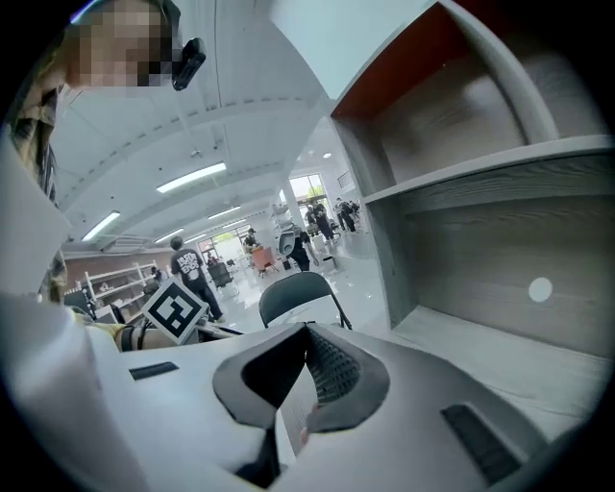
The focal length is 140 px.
From where the picture was taken, the point at (177, 199) is about two hundred fifty-one centimetres away.
From where the picture was taken, the point at (348, 325) is about seventy-eight centimetres away.
From where the picture was taken, the point at (415, 146) is about twenty-three centimetres away.
From where the picture was taken, the point at (408, 220) is about thirty-two centimetres away.
From where the picture was taken, the point at (252, 174) is about three hundred ten centimetres away.
From where the picture was taken, the point at (396, 219) is about thirty-one centimetres away.
